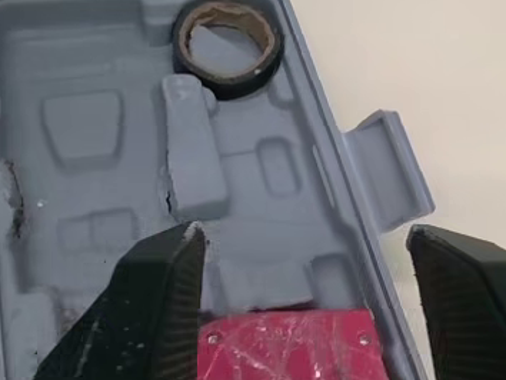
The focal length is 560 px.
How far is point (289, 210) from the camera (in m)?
0.195
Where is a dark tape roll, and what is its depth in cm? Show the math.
Pixel: (213, 12)
Endpoints: (180, 14), (270, 75)
Size in pixels = √((270 − 180)² + (75 − 14)²) = 109 px
True size ≈ 4.3 cm
Distance = focal length × true size / size in pixels = 560 × 4.3 / 109 = 22.1 cm
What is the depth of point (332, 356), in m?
0.167
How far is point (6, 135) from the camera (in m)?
0.188
